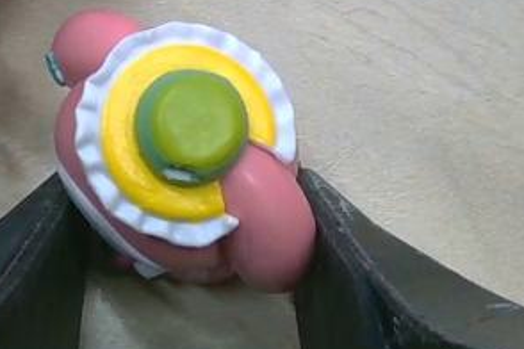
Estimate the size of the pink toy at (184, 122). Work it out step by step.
Actual size ≈ 4.0 cm
Opposite edges: (166, 274), (196, 26)
Size in pixels = sqrt((196 - 166)^2 + (274 - 26)^2) = 250 px
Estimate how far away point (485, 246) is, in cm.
15.2
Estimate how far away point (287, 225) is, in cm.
10.6
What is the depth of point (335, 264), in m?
0.10
